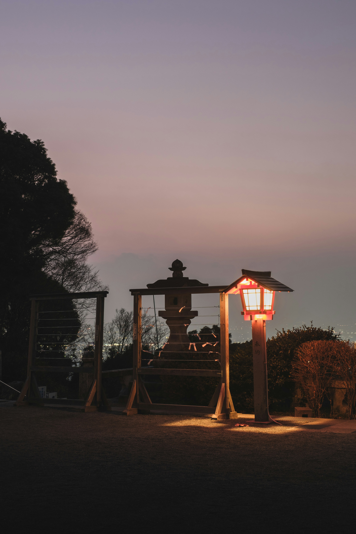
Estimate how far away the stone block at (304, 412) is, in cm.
854.7
